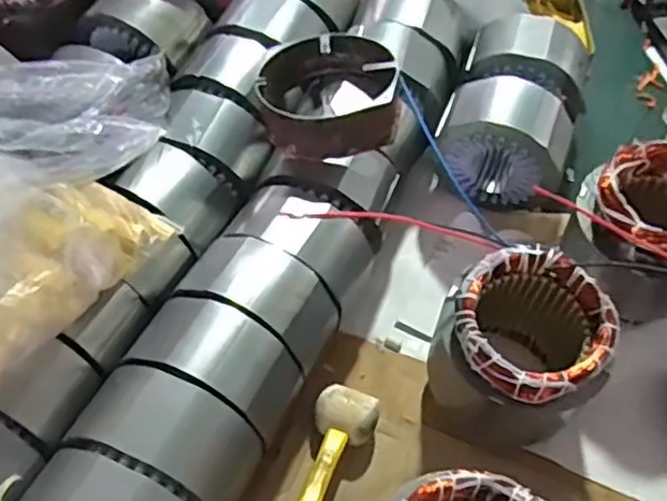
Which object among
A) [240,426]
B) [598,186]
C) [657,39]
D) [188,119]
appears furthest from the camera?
[657,39]

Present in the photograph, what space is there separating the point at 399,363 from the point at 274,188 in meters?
0.233

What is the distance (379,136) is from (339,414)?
286 mm

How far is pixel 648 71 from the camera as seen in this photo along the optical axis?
97.5 cm

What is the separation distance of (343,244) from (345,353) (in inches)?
5.35

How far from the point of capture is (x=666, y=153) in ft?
2.268

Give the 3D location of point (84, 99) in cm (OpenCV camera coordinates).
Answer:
(-23.1, -14.0, 63.7)

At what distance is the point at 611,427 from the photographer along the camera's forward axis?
69.2 centimetres

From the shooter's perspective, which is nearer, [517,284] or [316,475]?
[316,475]

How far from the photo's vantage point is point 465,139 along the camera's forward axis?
30.35 inches

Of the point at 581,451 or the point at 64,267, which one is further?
the point at 581,451

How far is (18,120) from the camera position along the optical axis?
56.1cm

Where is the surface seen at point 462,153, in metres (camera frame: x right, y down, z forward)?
(0.149, -0.112, 0.783)

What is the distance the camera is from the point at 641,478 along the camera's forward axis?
0.661 meters

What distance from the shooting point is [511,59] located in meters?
0.802

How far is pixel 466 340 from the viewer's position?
1.899ft

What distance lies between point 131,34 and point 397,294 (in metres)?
0.451

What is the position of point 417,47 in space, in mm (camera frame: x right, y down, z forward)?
(100, -241, 807)

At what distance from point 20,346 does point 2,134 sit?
0.552 ft

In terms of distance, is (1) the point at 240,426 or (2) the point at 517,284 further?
(2) the point at 517,284

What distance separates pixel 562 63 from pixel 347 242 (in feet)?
1.163

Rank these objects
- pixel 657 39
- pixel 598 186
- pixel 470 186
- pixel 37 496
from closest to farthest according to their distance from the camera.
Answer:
pixel 37 496
pixel 598 186
pixel 470 186
pixel 657 39

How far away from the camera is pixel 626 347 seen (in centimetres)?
73.4
